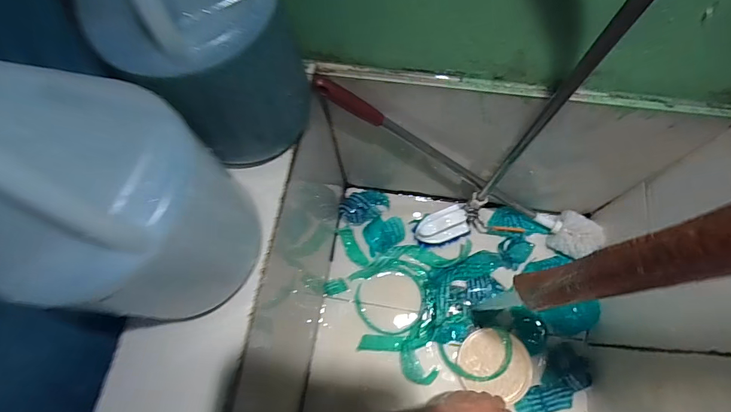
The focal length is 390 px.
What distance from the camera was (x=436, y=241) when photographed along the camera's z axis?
29.16 inches

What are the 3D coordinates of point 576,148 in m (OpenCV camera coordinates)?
(0.397, -0.109, 0.728)

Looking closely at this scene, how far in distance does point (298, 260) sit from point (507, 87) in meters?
0.491

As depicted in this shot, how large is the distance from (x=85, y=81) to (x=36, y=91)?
33 millimetres

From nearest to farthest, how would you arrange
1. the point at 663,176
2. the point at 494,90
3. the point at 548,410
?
the point at 494,90 → the point at 663,176 → the point at 548,410

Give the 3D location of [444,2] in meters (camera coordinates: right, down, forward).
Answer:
(0.079, -0.205, 0.389)

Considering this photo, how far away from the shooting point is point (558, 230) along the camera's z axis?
28.04 inches

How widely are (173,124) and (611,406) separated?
80.3 cm

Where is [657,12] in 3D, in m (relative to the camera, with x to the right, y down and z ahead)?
(0.261, -0.173, 0.344)

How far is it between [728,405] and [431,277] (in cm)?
47.6

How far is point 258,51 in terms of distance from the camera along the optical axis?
0.298 m

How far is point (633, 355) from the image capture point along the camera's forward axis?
2.202 ft

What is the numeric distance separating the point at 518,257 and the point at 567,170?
0.194 meters

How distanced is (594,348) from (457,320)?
0.824 ft

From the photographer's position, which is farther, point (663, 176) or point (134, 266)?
point (663, 176)

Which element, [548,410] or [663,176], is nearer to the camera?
[663,176]

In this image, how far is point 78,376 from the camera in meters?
0.402

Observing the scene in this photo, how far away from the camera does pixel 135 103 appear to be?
0.235 meters

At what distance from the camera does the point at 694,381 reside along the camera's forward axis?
0.614 m

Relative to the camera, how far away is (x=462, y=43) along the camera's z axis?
1.374 ft

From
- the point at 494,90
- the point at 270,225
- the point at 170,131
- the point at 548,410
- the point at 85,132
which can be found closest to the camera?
the point at 85,132

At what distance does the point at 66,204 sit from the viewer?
189mm
